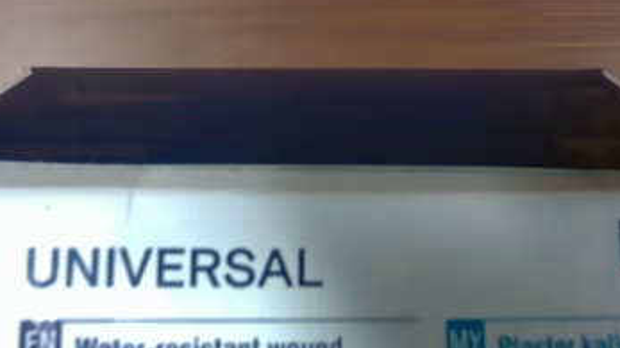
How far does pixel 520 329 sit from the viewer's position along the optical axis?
0.05 metres

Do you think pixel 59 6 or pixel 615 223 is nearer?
pixel 615 223

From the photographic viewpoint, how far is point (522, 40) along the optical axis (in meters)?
0.27

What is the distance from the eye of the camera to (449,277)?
0.05m

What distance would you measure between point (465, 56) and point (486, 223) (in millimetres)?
229

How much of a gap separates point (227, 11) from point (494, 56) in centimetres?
12.5

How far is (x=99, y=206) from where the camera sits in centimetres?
5.0

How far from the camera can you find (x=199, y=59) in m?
0.26

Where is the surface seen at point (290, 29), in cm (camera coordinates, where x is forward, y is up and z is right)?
(26.2, 6.6, -0.9)

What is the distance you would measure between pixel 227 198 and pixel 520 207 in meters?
0.03

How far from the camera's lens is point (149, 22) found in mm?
259

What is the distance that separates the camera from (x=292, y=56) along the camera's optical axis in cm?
26.3

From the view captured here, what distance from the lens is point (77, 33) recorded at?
258 millimetres

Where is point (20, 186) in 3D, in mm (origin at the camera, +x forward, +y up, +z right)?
(50, -1, -25)

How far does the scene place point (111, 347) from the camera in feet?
0.17

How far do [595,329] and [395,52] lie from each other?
0.22 m

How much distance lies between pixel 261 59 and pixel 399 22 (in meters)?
0.07

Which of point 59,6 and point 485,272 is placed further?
point 59,6

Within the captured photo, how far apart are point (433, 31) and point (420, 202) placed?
228 mm

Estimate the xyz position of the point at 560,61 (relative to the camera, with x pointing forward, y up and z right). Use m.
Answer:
(0.267, 0.053, 0.118)
